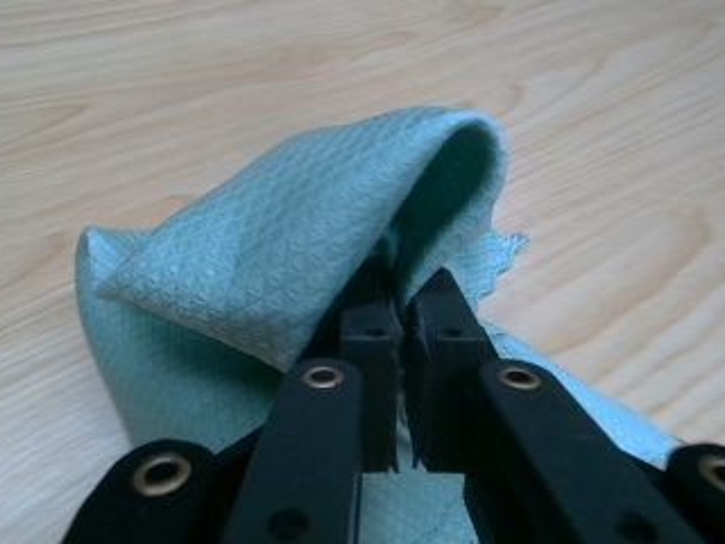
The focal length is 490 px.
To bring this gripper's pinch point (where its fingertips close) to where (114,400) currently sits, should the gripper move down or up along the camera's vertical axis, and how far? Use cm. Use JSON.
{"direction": "down", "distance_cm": 2.7}

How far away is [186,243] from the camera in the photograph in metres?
0.096

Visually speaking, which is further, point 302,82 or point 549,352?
point 302,82

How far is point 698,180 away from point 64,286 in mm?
256

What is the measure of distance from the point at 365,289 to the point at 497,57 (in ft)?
0.681

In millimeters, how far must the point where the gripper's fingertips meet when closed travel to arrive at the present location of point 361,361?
36

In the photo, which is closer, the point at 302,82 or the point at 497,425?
the point at 497,425

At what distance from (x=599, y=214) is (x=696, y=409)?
80 mm

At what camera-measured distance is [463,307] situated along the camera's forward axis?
0.091 metres

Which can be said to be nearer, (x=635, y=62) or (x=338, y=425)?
(x=338, y=425)

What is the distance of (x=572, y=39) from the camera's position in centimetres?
28.0

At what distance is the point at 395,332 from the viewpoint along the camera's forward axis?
3.39 inches

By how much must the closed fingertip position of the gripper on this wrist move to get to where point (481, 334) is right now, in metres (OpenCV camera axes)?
(0.015, 0.003, -0.032)

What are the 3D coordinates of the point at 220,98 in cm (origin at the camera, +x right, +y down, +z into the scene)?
(-6.0, -7.3, 20.5)

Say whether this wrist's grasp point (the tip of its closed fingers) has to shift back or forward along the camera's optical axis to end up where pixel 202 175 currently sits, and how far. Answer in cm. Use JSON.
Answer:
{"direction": "forward", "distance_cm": 6.5}

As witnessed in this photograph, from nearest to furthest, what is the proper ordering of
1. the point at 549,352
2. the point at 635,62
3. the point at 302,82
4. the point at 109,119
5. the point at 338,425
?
the point at 338,425 → the point at 549,352 → the point at 109,119 → the point at 302,82 → the point at 635,62

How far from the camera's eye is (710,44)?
11.89 inches

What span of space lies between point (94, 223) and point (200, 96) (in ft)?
0.248

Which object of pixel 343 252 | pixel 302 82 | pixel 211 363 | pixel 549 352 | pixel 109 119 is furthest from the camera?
pixel 302 82

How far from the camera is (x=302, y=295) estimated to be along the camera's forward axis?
3.51 inches

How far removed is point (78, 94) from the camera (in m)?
0.193

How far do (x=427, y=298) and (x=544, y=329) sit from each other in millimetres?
85

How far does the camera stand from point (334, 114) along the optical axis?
0.689ft

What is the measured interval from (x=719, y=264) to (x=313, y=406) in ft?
0.639

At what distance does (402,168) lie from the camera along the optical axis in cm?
8.8

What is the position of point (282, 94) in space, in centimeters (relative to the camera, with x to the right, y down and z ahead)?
(-3.5, -7.7, 21.2)

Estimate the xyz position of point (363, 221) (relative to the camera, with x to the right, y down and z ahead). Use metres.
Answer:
(0.000, -0.009, 0.089)
